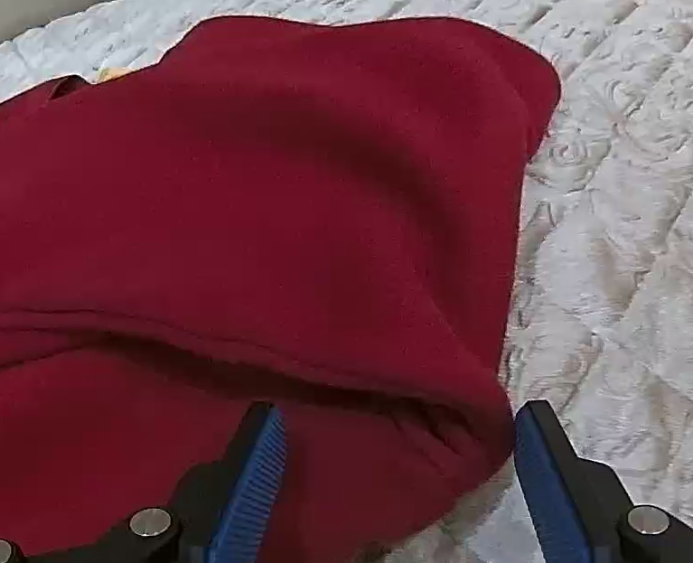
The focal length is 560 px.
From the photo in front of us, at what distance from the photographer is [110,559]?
7.0 cm

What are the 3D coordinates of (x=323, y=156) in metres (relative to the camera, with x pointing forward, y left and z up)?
(0.158, 0.007, 0.036)

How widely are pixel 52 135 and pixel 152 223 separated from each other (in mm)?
91

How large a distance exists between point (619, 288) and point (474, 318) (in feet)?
0.167

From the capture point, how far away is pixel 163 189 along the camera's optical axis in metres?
0.174

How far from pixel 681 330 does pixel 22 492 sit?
203 mm

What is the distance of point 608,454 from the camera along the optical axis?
12.2 centimetres

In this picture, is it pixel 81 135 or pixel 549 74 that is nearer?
pixel 549 74

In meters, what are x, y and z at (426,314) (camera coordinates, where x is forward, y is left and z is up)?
(0.125, -0.018, -0.007)

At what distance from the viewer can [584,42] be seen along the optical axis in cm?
21.1

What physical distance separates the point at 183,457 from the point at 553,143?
0.517 ft

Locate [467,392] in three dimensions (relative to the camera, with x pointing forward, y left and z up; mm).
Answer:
(114, -25, -24)

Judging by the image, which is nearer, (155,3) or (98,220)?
(98,220)

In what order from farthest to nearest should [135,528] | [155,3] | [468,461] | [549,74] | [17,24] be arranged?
[17,24]
[155,3]
[549,74]
[468,461]
[135,528]

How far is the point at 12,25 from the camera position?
0.416 metres

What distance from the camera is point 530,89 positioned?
0.169 meters

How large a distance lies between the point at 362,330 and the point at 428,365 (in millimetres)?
18

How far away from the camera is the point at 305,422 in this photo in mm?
131

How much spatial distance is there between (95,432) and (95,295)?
0.134ft

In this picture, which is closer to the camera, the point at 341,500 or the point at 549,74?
the point at 341,500

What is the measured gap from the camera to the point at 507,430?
0.116 meters

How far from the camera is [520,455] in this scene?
110 millimetres

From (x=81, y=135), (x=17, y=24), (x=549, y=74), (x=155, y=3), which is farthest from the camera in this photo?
(x=17, y=24)
